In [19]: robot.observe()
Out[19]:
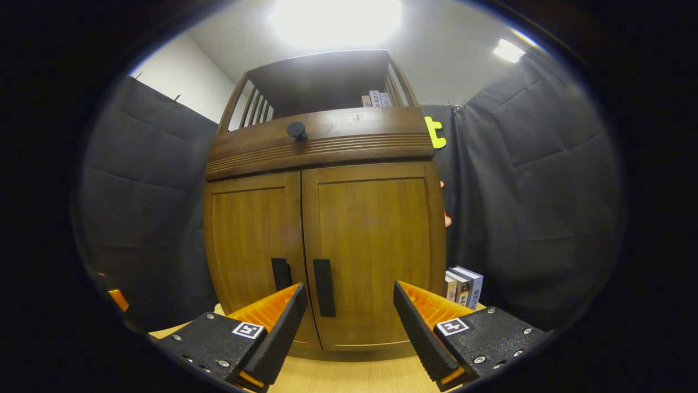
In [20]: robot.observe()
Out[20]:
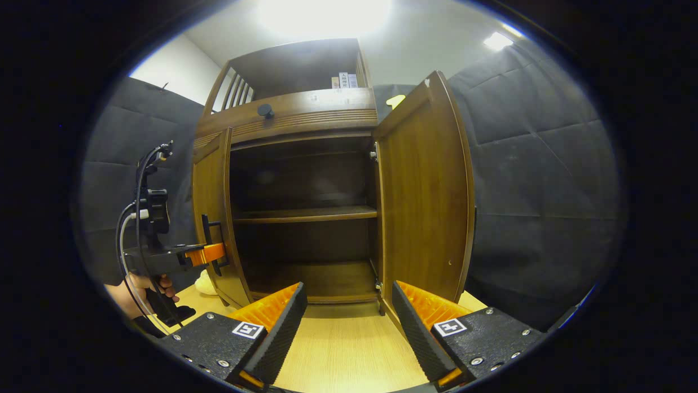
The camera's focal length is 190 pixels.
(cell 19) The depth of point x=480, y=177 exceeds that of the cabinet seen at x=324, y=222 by 470 mm.
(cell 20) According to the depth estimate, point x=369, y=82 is 495 mm from the camera.
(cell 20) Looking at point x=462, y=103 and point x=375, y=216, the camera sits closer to point x=375, y=216.
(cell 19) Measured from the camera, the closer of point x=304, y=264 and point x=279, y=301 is point x=279, y=301.
